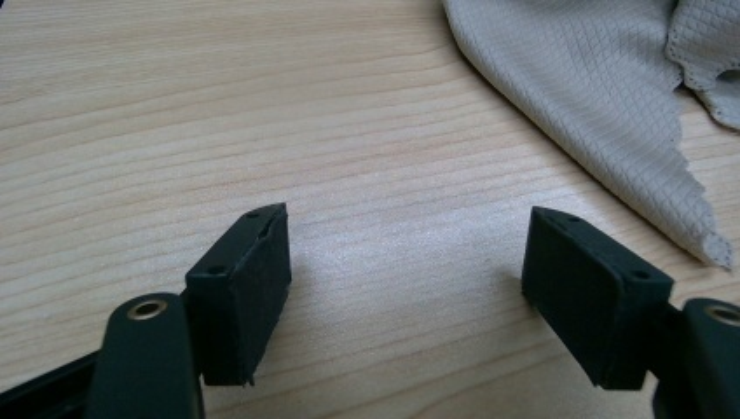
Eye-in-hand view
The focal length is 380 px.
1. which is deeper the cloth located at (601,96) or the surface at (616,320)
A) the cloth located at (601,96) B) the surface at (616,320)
A) the cloth located at (601,96)
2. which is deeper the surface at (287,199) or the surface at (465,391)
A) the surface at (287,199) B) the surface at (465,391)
A) the surface at (287,199)
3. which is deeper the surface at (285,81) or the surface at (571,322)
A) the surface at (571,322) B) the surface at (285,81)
B) the surface at (285,81)
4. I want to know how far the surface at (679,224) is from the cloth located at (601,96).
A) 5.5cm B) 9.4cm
A) 5.5cm
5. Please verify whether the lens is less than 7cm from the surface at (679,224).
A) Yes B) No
B) No
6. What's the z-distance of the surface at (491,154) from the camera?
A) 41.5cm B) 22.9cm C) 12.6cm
C) 12.6cm
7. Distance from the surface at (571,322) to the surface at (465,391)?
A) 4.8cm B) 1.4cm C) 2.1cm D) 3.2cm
D) 3.2cm
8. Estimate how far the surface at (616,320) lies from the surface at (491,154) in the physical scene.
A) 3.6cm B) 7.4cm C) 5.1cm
B) 7.4cm
